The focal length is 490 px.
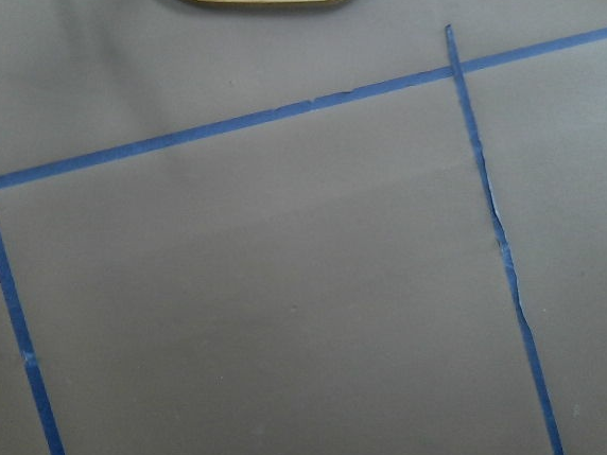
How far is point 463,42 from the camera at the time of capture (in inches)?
17.33

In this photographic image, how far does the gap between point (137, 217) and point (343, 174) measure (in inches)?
6.75

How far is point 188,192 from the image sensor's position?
1.294 feet

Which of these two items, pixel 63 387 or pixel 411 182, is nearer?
pixel 63 387

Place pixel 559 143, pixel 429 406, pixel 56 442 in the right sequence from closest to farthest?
pixel 56 442, pixel 429 406, pixel 559 143

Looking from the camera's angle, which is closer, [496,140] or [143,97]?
[143,97]

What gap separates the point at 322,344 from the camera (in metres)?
0.410

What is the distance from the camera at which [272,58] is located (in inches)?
16.11

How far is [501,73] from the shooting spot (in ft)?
1.463

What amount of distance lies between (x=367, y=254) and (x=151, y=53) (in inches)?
9.47

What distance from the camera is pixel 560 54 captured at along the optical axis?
45.7 centimetres

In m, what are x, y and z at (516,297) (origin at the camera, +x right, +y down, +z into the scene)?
(0.188, 0.062, 0.442)

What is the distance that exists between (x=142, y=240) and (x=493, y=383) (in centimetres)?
32.3

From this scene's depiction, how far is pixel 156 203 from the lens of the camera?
1.278ft

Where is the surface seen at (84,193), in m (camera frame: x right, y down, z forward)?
(-0.170, -0.026, 0.380)

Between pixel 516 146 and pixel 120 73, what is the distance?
1.128ft

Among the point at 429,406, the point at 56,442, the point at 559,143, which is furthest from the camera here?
the point at 559,143

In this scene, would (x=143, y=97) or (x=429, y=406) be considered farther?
(x=429, y=406)

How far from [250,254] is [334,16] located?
8.40 inches

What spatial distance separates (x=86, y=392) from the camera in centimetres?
37.5

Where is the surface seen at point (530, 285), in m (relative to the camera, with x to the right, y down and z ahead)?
(0.202, 0.052, 0.445)

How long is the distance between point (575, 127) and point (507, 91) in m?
0.074

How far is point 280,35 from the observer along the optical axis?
0.411 meters
